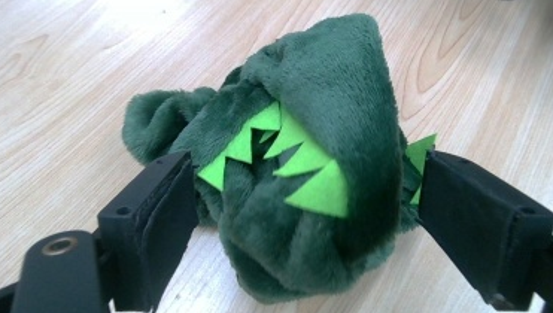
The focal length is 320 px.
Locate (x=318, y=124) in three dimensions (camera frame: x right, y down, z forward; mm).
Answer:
(14, -11, 107)

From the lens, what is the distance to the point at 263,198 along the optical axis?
0.111 m

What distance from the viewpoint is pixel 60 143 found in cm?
21.8

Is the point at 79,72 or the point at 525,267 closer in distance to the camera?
the point at 525,267

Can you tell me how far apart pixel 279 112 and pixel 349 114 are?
0.035m

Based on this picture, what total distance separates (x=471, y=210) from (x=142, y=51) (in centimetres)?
24.8

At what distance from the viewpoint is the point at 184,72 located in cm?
24.2

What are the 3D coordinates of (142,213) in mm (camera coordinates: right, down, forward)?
(-29, 12, 70)

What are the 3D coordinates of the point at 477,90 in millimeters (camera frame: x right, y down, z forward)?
(150, -49, 240)

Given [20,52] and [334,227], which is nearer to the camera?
[334,227]

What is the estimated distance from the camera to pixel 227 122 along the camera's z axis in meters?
0.136

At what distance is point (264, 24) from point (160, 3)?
0.091m

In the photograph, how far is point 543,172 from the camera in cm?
21.5

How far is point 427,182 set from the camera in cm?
9.7

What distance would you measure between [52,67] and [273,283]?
23.6cm

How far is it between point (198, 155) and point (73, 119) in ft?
0.493

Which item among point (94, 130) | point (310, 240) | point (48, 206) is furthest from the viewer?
point (94, 130)

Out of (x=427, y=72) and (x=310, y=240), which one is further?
(x=427, y=72)

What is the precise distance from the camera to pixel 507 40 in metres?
0.259

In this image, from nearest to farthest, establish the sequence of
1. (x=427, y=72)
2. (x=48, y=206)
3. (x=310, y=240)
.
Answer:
(x=310, y=240)
(x=48, y=206)
(x=427, y=72)

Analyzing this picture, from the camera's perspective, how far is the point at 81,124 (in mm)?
224

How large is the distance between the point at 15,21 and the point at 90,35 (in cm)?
6.6

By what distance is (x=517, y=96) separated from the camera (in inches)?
9.36
